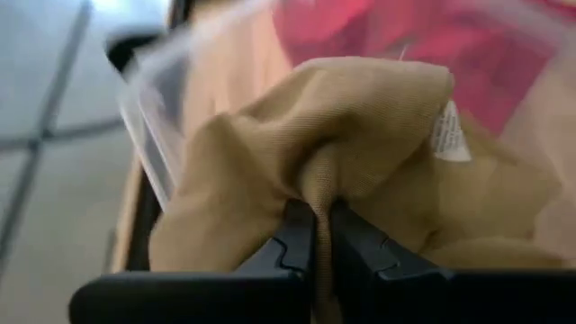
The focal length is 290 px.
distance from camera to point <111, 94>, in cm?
Point <111, 94> sits about 166.2 cm away.
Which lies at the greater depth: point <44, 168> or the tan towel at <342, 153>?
Point <44, 168>.
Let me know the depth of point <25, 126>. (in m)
The camera is 1.677 m from point <25, 126>.
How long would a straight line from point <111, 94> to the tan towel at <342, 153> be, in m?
Around 1.921 m, point to point.
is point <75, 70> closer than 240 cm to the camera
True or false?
True.
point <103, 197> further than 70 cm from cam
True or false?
True.
